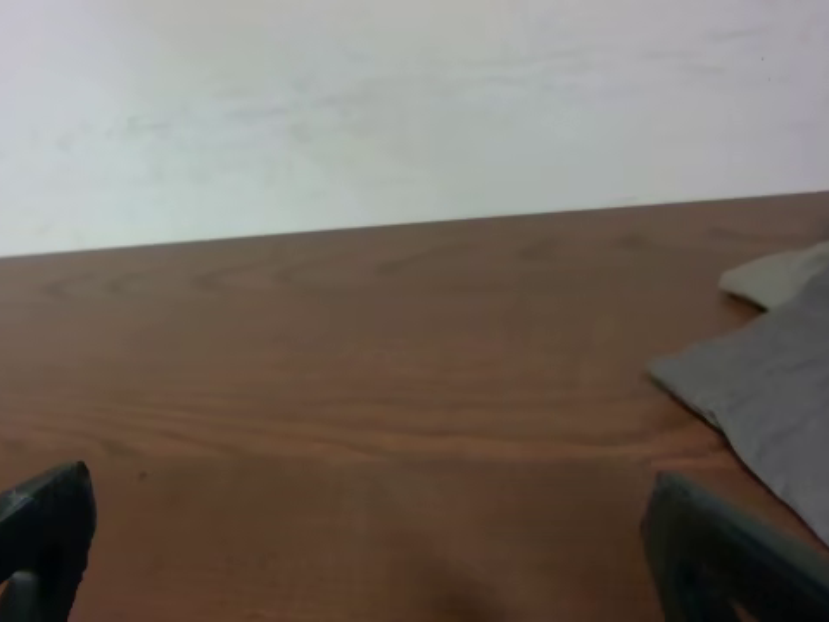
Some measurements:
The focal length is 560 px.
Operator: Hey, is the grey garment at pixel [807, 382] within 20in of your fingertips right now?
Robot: Yes
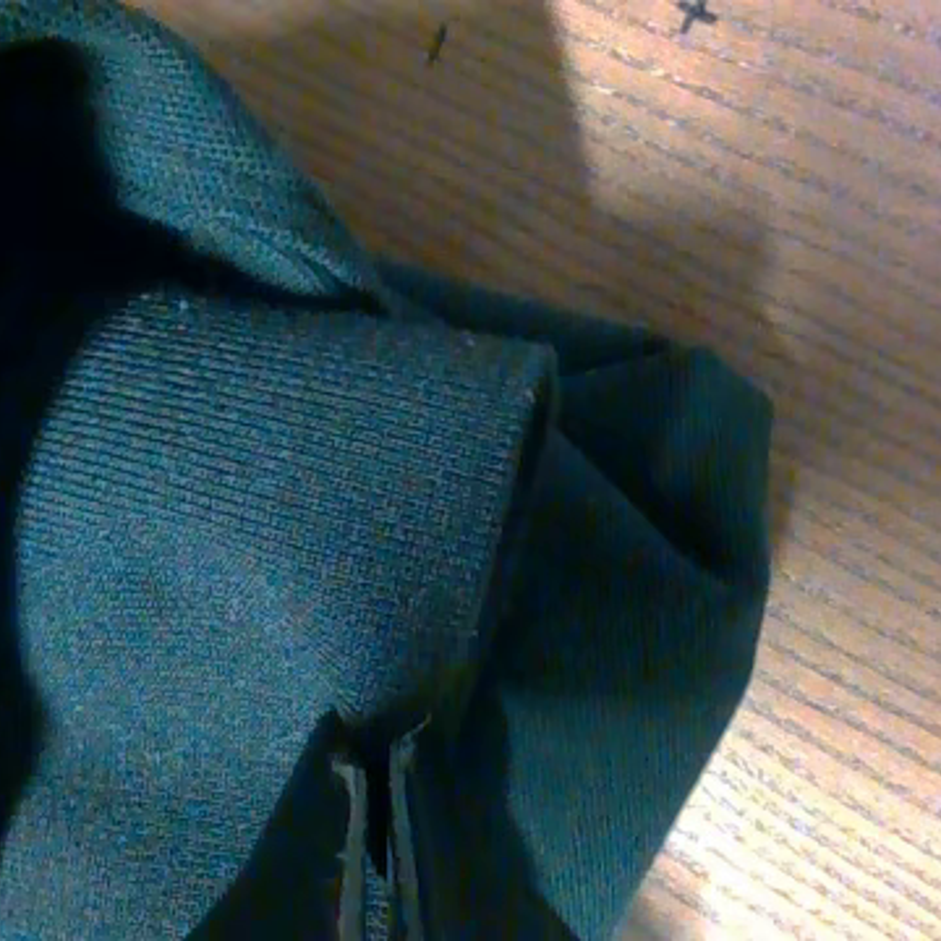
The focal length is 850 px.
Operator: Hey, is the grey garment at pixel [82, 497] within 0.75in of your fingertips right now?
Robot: No
